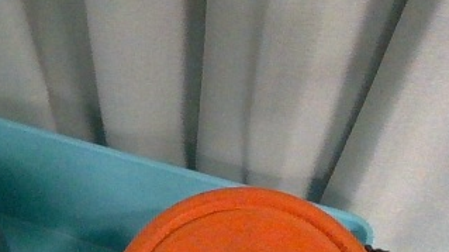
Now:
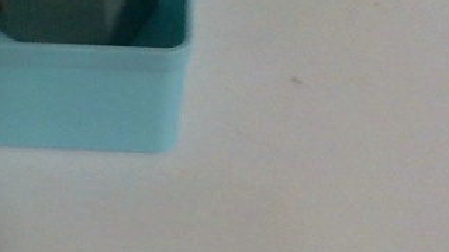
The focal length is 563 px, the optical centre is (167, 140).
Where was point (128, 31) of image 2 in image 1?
out of view
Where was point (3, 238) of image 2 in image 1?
out of view
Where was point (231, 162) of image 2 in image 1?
out of view
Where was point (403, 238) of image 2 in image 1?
out of view
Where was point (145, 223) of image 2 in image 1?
out of view
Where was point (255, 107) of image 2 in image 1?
out of view
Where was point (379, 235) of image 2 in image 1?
out of view
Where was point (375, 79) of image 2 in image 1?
out of view
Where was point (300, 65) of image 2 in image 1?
out of view
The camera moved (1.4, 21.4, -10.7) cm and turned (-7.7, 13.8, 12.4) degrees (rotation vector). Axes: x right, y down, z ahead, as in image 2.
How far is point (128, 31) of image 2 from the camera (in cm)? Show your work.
Same point in image 1: out of view, so can't triangulate
Depth ≈ 41.6 cm
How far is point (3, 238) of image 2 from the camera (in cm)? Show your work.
Same point in image 1: out of view, so can't triangulate
Depth ≈ 33.7 cm
